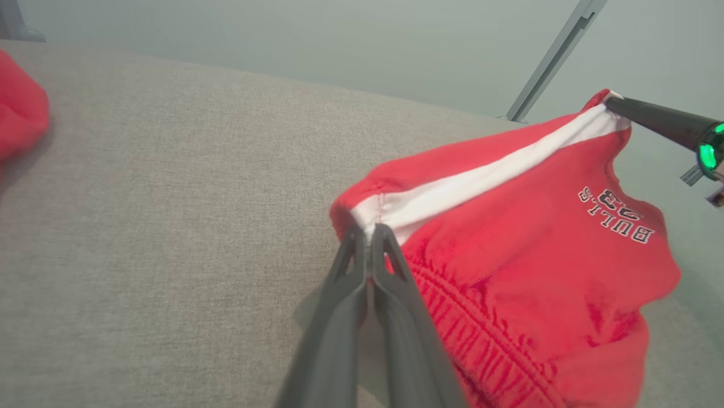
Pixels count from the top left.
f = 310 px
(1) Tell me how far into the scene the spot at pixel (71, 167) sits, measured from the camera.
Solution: 6.6 inches.
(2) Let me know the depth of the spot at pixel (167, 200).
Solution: 6.6 inches.
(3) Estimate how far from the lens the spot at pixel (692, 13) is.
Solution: 25.0 inches.
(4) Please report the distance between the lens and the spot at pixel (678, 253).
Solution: 11.3 inches.
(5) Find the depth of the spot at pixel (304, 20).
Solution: 21.4 inches.
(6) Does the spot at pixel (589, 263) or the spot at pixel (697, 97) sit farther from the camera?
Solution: The spot at pixel (697, 97).
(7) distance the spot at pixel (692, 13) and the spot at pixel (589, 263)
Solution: 33.5 inches.
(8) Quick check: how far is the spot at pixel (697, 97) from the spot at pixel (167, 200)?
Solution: 50.3 inches.
